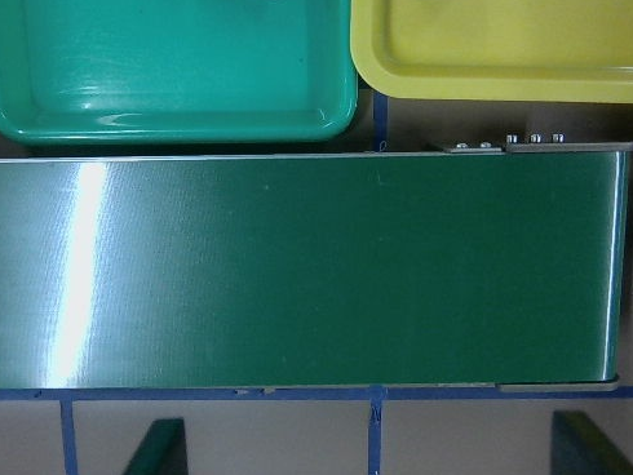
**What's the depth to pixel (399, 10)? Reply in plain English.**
The distance between the lens and pixel (399, 10) is 41.0 centimetres.

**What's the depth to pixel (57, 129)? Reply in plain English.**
The distance between the lens and pixel (57, 129) is 41.0 centimetres.

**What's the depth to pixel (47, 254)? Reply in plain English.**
The distance between the lens and pixel (47, 254) is 38.2 centimetres.

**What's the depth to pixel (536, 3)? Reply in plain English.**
The distance between the lens and pixel (536, 3) is 40.7 centimetres.

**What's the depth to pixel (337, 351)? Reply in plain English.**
The distance between the lens and pixel (337, 351) is 39.0 centimetres.

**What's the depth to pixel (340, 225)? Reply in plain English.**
The distance between the lens and pixel (340, 225) is 37.3 centimetres.

